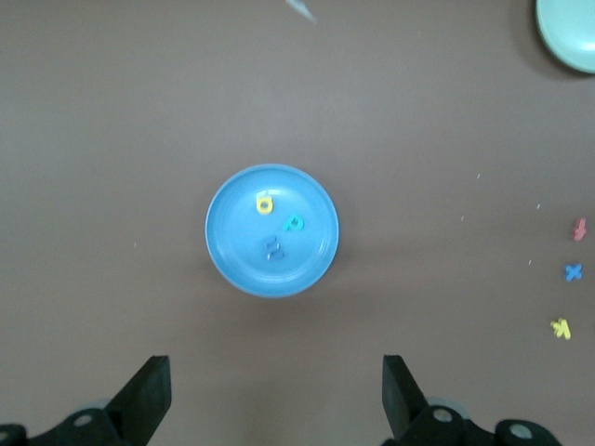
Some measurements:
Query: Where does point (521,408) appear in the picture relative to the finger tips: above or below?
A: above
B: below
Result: B
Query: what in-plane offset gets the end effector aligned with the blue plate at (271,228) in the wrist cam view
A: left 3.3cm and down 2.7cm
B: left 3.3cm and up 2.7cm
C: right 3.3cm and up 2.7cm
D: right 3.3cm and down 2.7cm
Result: B
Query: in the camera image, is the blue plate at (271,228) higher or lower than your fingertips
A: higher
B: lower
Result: A
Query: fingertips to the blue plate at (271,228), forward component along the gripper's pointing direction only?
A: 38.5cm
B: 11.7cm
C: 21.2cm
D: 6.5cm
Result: A
